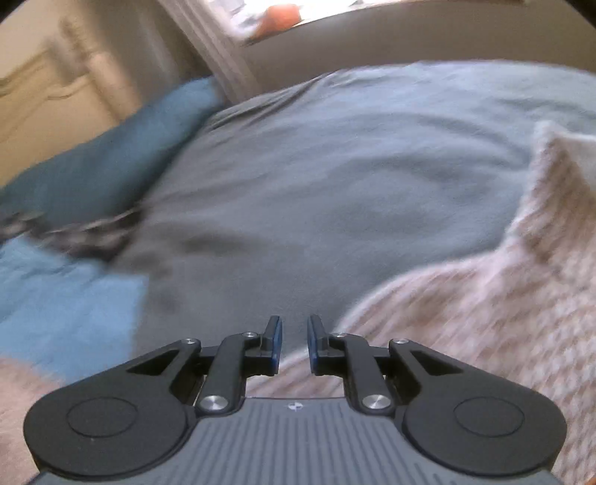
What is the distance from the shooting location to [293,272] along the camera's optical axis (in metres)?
0.231

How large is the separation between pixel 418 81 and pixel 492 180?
305mm

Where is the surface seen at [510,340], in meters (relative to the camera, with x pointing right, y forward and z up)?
(0.132, 0.131, -0.052)

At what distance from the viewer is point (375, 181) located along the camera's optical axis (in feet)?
0.872

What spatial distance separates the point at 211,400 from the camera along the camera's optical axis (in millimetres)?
60

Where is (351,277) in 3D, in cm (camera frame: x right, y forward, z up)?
(4.0, 20.9, -1.5)

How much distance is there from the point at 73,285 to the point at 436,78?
2.080ft

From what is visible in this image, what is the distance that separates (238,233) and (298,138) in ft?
0.585

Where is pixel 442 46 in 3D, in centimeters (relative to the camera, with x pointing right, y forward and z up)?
(61.1, 80.6, 89.6)

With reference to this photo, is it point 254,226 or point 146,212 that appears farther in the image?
point 146,212

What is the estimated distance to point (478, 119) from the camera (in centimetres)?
28.2

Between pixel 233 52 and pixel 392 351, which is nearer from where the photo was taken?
pixel 392 351

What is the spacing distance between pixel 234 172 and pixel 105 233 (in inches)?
7.74

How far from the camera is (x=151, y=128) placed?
0.509 meters

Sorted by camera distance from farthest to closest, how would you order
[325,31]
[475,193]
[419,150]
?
[325,31]
[419,150]
[475,193]

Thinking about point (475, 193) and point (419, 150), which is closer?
point (475, 193)

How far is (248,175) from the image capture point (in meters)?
0.347

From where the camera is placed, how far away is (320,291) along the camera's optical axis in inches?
8.31

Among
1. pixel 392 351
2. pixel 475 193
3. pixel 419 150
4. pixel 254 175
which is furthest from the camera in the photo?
pixel 254 175

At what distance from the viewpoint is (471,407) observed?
0.169 feet

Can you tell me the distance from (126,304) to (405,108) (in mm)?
439

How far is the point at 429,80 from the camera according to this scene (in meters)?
0.392

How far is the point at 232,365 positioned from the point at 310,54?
1.434m
